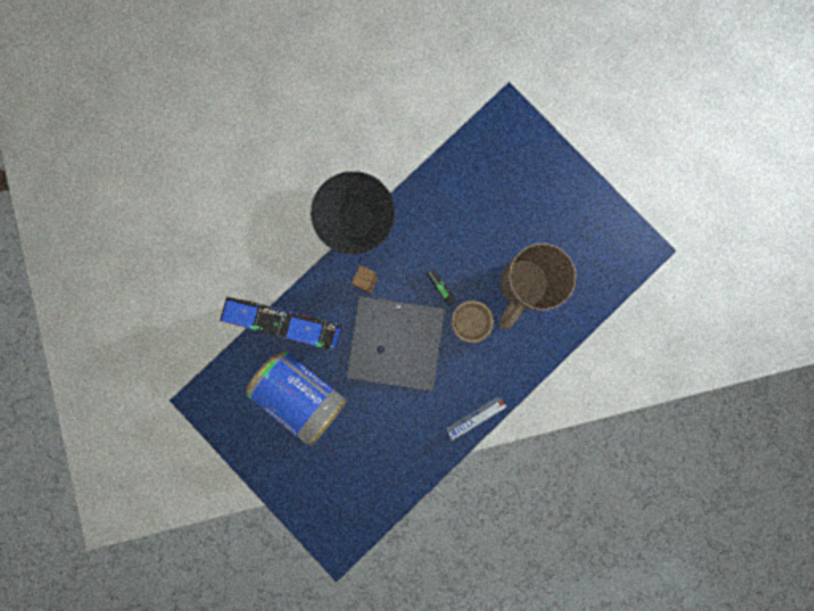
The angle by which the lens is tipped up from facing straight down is 3 deg.
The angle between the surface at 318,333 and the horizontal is 0 deg.
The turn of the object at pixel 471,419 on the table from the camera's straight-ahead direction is 57 deg.
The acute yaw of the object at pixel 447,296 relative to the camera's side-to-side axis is 55 deg.
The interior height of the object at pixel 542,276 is 9.1 centimetres.
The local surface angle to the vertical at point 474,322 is 89 deg.
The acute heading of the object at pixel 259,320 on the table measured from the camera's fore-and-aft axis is 77 deg.
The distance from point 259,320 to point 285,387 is 8.8 centimetres.
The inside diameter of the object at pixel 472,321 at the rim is 4.9 centimetres.
